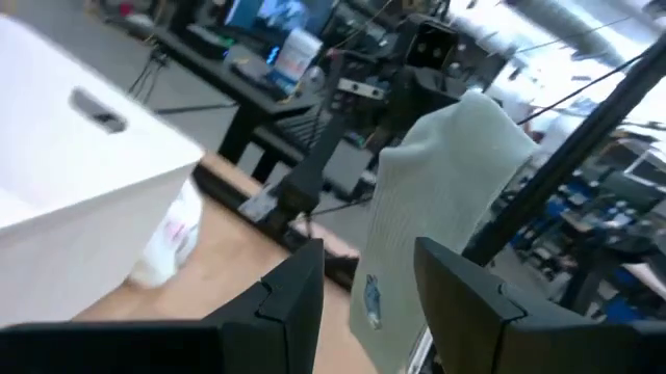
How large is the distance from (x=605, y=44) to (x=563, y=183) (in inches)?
163.81

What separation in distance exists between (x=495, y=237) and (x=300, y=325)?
0.634 m

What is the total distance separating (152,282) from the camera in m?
0.456

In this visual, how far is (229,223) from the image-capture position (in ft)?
2.256

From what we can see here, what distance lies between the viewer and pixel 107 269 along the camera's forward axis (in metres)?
0.373

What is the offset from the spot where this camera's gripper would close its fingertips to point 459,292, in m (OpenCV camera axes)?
(0.017, 0.004, -0.035)

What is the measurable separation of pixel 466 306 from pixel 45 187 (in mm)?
565

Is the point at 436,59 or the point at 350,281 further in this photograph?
the point at 350,281

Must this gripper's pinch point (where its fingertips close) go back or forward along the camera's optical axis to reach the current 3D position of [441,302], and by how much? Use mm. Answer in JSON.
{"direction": "back", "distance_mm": 25}

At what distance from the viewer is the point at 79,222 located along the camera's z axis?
26.0 cm

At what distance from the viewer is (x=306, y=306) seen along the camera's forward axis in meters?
0.075

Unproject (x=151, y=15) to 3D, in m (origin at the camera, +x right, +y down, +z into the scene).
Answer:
(-2.403, -2.284, 4.337)

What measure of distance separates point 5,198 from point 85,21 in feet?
14.062

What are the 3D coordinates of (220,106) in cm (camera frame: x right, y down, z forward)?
(-127.4, -92.2, 369.2)

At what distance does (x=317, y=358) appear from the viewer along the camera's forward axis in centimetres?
53.5

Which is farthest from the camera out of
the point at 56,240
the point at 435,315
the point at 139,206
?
the point at 139,206

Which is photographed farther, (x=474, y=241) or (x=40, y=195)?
(x=474, y=241)

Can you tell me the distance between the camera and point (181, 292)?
0.492m

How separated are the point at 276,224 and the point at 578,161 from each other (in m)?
0.574

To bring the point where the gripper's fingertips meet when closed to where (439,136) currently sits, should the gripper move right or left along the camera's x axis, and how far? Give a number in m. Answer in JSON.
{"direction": "right", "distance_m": 0.057}

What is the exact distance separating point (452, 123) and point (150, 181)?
272 millimetres

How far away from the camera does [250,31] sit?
1045 mm

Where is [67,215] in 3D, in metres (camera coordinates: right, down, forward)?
(-0.194, 0.018, 0.240)

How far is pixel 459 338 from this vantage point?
7.6 cm

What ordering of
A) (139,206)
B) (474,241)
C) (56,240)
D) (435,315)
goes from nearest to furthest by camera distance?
(435,315) → (56,240) → (139,206) → (474,241)

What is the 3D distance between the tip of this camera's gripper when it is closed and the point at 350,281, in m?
0.648

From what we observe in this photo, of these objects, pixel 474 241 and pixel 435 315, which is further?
pixel 474 241
